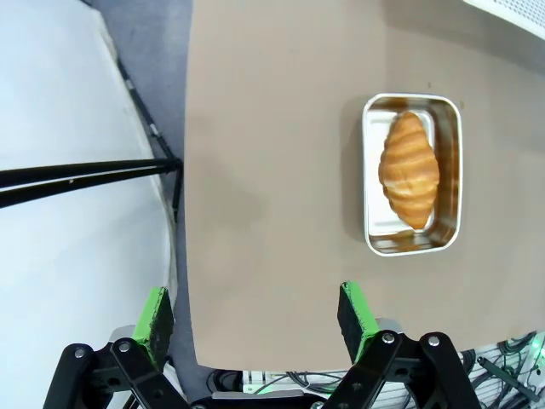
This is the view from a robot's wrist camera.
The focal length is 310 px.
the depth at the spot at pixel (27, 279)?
around 51.3 cm
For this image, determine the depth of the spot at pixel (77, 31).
around 91.2 cm
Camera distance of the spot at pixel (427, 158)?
around 32.4 cm
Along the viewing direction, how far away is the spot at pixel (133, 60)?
around 112.9 cm
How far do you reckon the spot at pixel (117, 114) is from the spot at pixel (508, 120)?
around 121.3 cm
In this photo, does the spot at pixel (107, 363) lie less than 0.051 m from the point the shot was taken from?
no
